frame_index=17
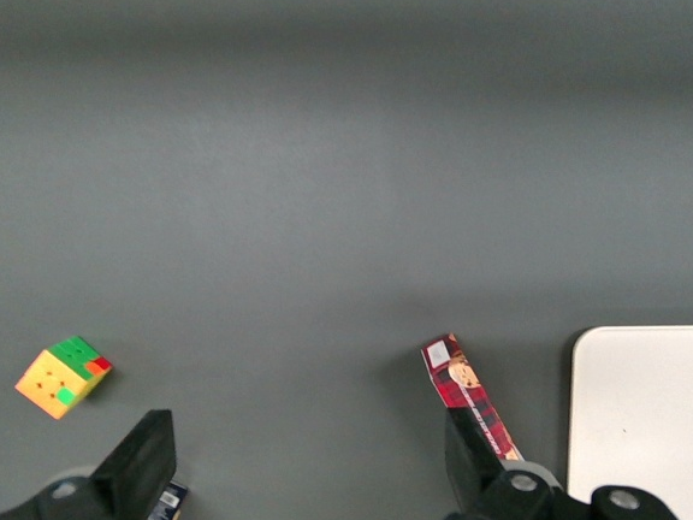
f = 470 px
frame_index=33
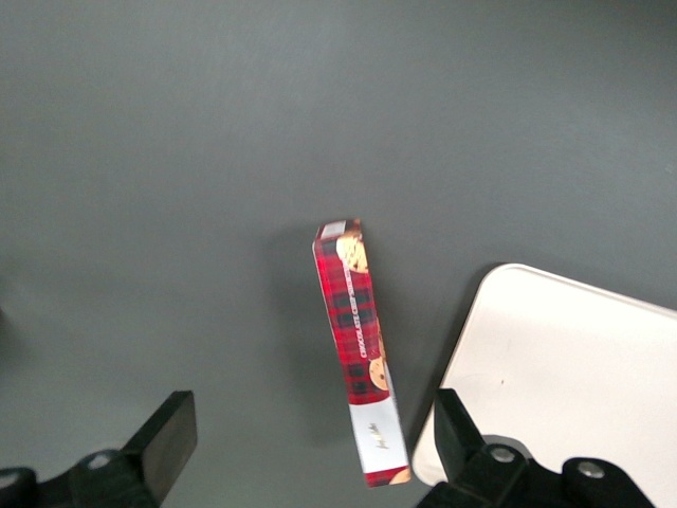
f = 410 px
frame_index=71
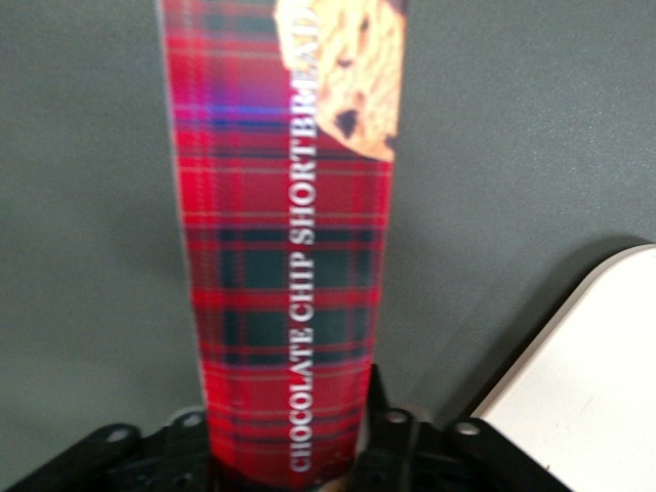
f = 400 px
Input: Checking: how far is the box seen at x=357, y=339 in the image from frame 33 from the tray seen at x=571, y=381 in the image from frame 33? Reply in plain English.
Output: Around 281mm.
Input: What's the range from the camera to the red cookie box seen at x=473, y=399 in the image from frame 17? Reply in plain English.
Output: It's roughly 456mm from the lens.
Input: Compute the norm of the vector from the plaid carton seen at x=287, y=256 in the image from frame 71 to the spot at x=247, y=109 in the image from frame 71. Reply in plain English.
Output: ~28mm
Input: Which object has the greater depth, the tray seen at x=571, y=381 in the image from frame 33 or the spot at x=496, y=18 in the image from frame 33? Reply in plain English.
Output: Looks like the tray seen at x=571, y=381 in the image from frame 33.
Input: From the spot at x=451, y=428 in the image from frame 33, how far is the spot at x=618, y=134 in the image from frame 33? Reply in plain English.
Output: Approximately 408mm.
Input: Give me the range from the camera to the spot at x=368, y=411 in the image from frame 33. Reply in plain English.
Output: Estimated at 353mm.
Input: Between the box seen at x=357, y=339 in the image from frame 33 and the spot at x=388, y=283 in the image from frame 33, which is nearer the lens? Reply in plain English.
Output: It's the box seen at x=357, y=339 in the image from frame 33.
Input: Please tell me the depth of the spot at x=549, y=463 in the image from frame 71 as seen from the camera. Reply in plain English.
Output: Maybe 215mm.
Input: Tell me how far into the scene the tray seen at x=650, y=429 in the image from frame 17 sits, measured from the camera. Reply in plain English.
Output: The camera is 548mm from the tray seen at x=650, y=429 in the image from frame 17.
